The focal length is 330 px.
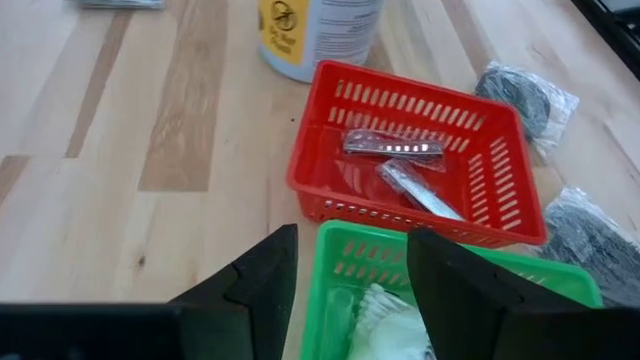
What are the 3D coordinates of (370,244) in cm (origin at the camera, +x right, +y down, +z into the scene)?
(2.7, 3.5, 17.8)

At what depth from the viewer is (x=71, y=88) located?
26.1cm

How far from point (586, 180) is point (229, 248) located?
0.315 metres

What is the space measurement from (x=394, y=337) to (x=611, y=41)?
1.684 ft

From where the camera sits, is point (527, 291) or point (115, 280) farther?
point (115, 280)

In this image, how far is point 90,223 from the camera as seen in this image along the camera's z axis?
0.208 m

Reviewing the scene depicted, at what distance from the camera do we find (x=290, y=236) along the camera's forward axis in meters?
0.095

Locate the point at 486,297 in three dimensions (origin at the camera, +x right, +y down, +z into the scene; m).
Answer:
(0.032, 0.022, 0.063)

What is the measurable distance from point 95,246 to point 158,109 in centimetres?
11.6

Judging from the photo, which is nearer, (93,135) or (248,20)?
(93,135)

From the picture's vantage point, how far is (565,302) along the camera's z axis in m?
0.060

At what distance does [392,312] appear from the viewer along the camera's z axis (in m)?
0.185

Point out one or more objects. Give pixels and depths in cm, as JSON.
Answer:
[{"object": "white packet", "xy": [387, 313], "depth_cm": 18.4}]

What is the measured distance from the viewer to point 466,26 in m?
0.407

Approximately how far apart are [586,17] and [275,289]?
614mm

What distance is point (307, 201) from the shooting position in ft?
0.656

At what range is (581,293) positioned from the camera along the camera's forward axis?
0.177 m

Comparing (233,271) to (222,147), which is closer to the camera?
(233,271)
